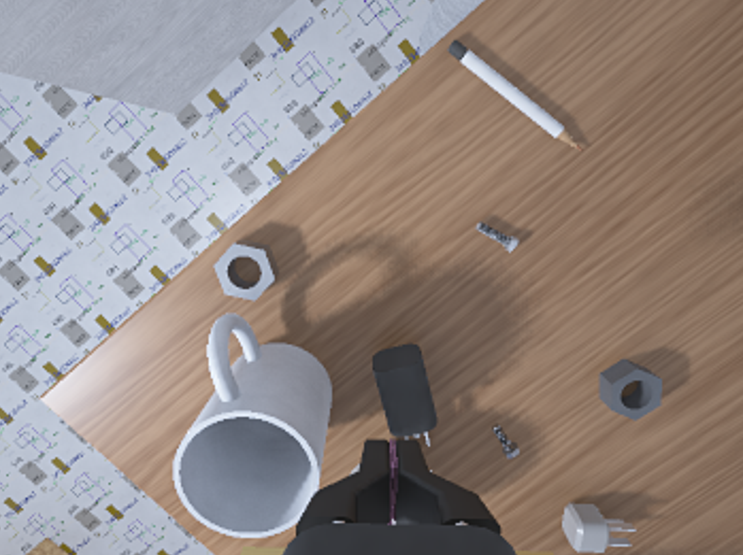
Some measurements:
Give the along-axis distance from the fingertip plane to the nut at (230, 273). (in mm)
123
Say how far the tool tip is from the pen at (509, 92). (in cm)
21.2
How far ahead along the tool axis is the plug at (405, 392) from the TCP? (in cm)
9.9
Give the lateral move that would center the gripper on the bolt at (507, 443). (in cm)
right: 8.5
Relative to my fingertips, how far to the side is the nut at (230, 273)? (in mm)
left: 94
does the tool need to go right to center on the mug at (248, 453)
no
